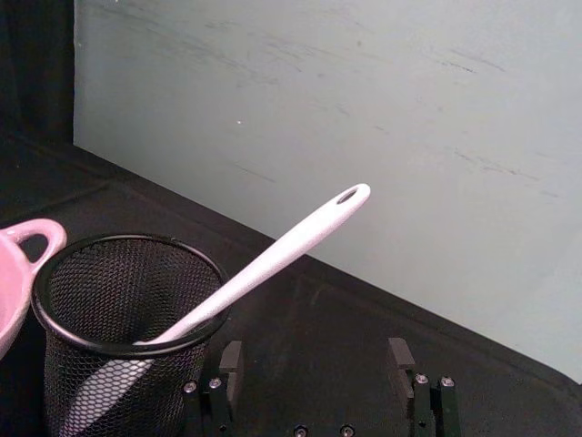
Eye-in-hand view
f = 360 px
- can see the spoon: 1
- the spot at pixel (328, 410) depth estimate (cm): 28
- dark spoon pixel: not in frame
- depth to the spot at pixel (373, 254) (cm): 76
